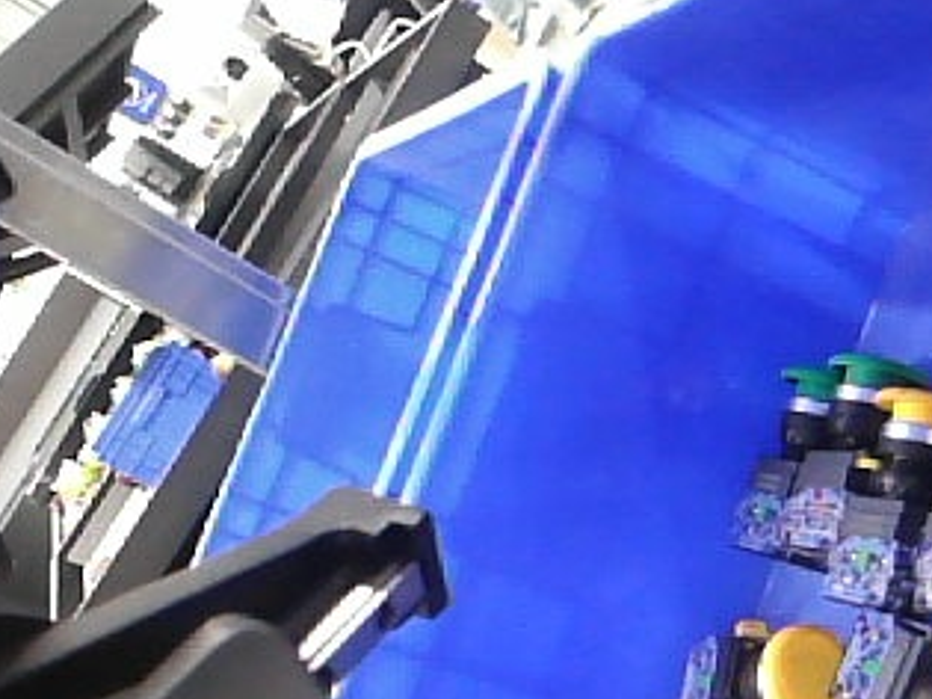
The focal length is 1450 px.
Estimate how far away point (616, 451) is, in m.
0.579
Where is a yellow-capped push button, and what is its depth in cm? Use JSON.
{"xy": [797, 667], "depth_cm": 50.5}
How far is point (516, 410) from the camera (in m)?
0.567
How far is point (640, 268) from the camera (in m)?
0.574
